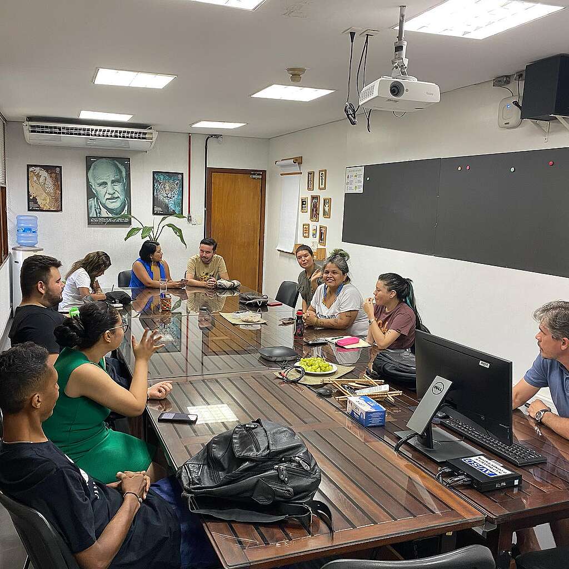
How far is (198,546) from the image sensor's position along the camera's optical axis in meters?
1.87

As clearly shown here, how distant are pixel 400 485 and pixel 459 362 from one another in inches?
20.1

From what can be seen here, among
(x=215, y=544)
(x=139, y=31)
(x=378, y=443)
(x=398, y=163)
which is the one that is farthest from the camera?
(x=398, y=163)

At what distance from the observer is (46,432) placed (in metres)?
2.15

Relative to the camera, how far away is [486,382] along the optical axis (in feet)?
6.41

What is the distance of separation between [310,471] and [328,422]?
2.09 ft

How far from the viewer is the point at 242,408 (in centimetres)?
243

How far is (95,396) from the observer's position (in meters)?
2.18

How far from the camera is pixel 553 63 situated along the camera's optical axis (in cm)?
361

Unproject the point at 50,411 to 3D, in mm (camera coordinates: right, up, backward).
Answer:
(-724, -394, -1709)

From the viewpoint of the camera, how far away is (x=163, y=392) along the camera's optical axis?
8.27ft

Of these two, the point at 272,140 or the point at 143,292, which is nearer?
the point at 143,292

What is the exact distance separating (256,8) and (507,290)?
2.77 meters

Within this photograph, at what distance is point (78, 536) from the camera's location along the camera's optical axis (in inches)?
60.6

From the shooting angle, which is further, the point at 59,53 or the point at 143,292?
the point at 143,292

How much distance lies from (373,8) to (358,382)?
6.16 ft

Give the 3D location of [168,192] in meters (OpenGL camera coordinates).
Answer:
(-1.75, 1.39, -8.34)

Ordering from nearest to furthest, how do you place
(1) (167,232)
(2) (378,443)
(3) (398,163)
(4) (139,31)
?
1. (2) (378,443)
2. (4) (139,31)
3. (3) (398,163)
4. (1) (167,232)

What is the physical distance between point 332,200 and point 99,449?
16.8 feet

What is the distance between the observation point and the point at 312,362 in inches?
118

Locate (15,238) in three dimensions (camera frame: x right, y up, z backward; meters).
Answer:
(-3.71, 0.63, -7.61)

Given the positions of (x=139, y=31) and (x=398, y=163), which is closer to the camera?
(x=139, y=31)

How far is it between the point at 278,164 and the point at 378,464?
680cm
